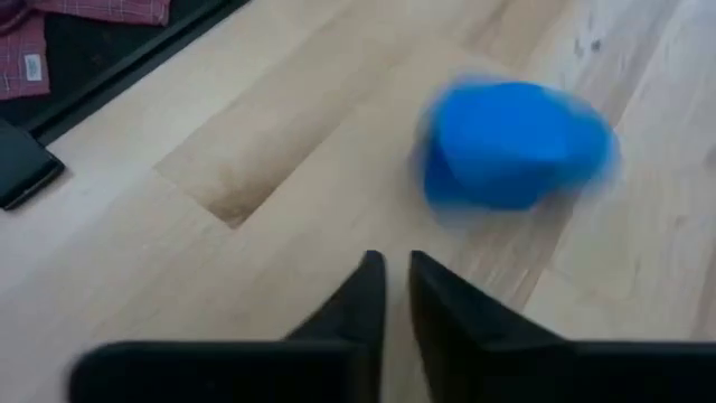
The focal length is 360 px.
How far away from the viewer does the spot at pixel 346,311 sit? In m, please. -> 0.068
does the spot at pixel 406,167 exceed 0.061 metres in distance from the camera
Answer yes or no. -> Yes.
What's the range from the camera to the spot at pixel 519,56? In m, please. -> 0.172
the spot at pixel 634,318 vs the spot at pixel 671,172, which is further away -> spot at pixel 671,172
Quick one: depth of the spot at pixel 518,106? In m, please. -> 0.109
